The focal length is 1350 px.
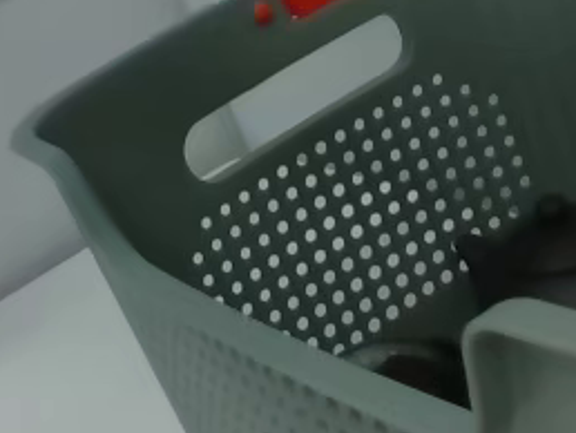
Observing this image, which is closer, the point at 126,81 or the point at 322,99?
the point at 126,81

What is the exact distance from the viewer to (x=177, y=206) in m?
0.54

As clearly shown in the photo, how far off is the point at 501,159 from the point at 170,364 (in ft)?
0.71

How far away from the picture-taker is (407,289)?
605 mm

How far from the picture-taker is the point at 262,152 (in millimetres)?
564

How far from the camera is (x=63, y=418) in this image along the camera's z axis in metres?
0.71

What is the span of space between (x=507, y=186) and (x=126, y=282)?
247 mm

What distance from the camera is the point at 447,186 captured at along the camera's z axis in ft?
1.99

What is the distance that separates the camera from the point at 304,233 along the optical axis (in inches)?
22.73

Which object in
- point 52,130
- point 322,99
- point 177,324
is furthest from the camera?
point 322,99

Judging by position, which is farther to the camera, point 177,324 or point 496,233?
point 496,233

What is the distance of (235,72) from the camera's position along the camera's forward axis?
54.8 cm

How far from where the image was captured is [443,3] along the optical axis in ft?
1.92

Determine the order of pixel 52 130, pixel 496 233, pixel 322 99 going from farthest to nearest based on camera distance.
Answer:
pixel 322 99 → pixel 496 233 → pixel 52 130

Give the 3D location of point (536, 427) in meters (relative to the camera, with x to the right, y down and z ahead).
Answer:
(0.048, 0.041, 0.268)

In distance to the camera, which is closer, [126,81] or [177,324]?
[177,324]

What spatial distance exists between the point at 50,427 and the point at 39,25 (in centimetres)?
29.8

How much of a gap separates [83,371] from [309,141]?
251 millimetres

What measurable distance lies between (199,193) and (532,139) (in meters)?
0.16

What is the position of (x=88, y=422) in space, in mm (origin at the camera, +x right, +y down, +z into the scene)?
(-104, 107, 703)

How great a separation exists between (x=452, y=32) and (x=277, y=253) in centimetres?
12.3

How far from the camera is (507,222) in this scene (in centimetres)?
61.7

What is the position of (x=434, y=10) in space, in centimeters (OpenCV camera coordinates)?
(6.3, -8.9, 58.5)
